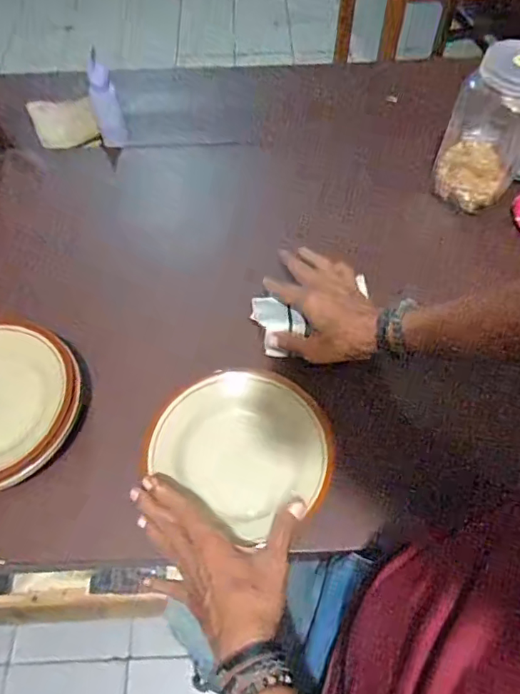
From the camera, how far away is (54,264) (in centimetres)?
93.6

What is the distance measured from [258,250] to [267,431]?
0.535m

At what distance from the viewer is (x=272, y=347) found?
62.9 centimetres

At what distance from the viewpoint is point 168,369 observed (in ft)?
3.480

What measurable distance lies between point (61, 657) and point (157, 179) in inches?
43.40

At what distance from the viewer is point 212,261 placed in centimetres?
104.0

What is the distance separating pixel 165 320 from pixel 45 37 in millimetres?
573

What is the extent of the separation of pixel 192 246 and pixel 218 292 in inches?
4.26

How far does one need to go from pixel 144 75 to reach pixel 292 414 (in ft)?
2.568

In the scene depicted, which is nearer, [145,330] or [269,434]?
[269,434]

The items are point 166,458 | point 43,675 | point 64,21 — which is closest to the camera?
point 166,458

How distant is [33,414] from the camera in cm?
58.0

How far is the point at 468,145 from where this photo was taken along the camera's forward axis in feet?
2.540

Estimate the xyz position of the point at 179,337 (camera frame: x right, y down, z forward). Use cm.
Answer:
(-17.1, -2.0, 106.8)

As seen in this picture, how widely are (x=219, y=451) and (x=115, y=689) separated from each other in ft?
3.935

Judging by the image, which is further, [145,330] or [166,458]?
[145,330]

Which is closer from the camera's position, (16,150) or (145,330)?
(16,150)

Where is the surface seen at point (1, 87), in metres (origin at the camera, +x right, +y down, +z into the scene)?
(-0.514, -0.515, 1.024)

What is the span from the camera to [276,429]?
1.924 ft

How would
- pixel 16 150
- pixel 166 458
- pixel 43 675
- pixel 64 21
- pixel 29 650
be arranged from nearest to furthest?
pixel 166 458 < pixel 16 150 < pixel 64 21 < pixel 29 650 < pixel 43 675

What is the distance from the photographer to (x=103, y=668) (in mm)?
1374

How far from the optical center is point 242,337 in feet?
3.577

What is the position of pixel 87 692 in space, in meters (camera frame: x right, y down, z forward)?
(-0.470, 0.940, 1.329)
